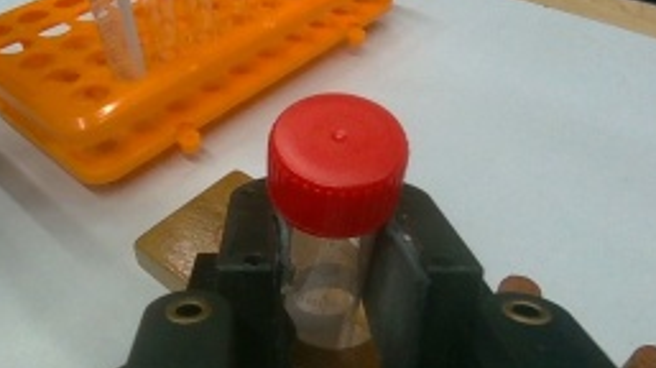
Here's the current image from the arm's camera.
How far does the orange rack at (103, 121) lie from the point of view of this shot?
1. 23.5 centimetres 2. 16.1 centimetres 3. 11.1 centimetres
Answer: 1
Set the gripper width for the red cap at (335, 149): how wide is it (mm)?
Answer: 16 millimetres
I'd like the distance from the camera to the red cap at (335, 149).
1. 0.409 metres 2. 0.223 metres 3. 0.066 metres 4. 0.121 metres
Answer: 3
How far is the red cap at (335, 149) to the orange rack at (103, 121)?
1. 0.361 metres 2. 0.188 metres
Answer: 2
